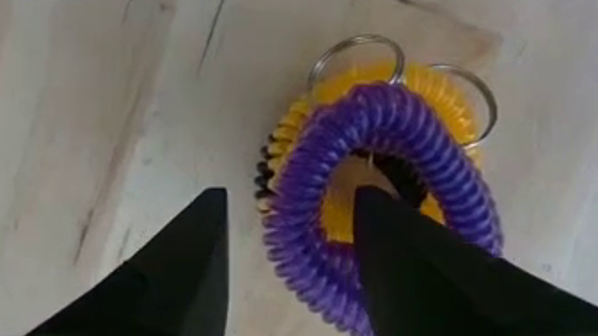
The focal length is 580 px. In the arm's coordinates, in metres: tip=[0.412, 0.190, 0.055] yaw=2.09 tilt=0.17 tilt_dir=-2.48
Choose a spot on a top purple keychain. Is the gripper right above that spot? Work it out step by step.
Top purple keychain: pixel (297, 198)
Where the gripper would land: (299, 201)
Offset right in the picture ≈ -0.001 m
Offset up in the picture ≈ 0.000 m
Picture right, in the arm's axes = (cos(yaw), sin(yaw)) = (cos(2.09), sin(2.09)) = (-0.496, 0.868)
Picture up, in the arm's axes = (-sin(yaw), cos(yaw)) = (-0.868, -0.496)
Move = offset right × picture right + offset up × picture up = -0.001 × (-0.496, 0.868) + 0.000 × (-0.868, -0.496) = (0.000, -0.001) m
Target = tip + move = (0.412, 0.190) + (0.000, -0.001) = (0.412, 0.189) m
Distance to move = √(0.000² + (-0.001)²) = 0.001 m
Lined up (within 0.02 m)? 0.001 < 0.02, so yes
